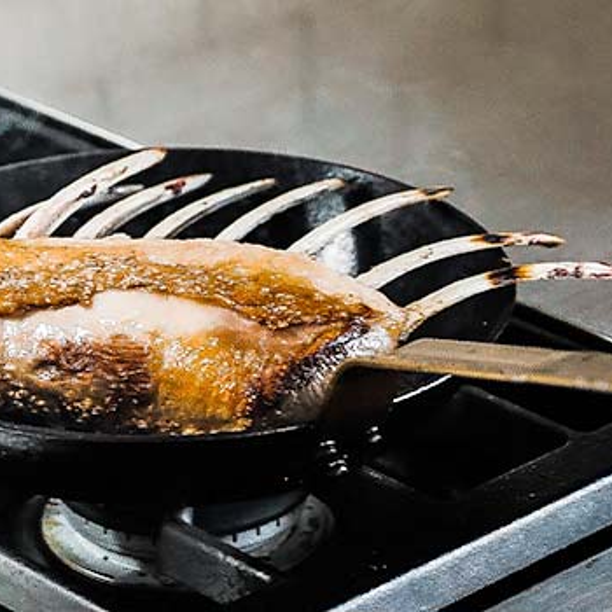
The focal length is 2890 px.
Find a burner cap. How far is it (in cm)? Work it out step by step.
Location: (142, 549)
Opposite edges: (48, 546), (331, 528)
Size in pixels = √((331 − 48)² + (546 − 528)²) = 284 px
Actual size ≈ 11.0 cm
Distance = focal length × actual size / size in pixels = 2890 × 11.0 / 284 = 111.9 cm
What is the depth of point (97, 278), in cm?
113.0
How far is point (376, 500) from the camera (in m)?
1.107
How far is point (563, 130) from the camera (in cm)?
151.0
